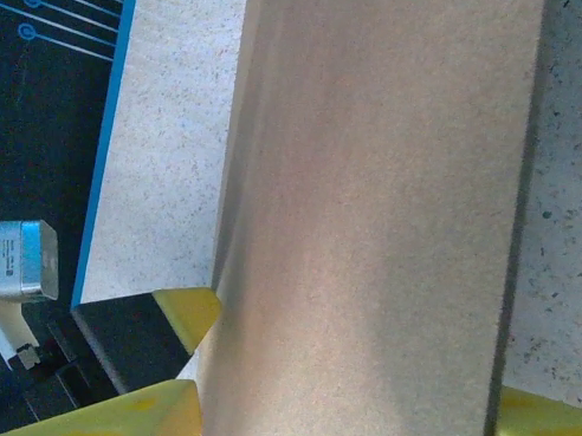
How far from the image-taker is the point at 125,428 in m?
0.071

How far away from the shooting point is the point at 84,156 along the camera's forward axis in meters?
0.614

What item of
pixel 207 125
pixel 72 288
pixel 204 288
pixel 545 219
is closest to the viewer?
pixel 545 219

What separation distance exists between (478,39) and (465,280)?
4.0 cm

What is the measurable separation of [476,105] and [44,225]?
0.260 m

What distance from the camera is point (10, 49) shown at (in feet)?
1.776

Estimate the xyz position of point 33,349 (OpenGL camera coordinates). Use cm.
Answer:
(-12.6, -6.4, -22.9)

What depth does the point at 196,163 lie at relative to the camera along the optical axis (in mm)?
395

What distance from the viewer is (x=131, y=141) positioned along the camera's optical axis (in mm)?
508

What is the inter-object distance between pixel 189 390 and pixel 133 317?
134 mm

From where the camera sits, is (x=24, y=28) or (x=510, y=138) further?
(x=24, y=28)

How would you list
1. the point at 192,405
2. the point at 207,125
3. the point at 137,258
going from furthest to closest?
the point at 137,258, the point at 207,125, the point at 192,405

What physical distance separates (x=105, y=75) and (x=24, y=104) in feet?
0.339

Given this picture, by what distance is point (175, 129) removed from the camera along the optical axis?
432 millimetres

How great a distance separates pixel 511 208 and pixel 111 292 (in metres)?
0.502

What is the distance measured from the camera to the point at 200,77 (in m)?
0.408

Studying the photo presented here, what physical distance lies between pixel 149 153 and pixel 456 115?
1.403ft

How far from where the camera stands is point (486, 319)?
67mm

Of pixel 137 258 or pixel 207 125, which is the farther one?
pixel 137 258

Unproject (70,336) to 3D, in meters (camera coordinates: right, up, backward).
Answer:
(-0.097, -0.052, -0.207)

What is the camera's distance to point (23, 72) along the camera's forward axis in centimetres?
55.4

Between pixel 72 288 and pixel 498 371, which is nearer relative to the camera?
pixel 498 371

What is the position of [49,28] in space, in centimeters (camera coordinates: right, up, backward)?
(-28.4, 22.2, -56.0)
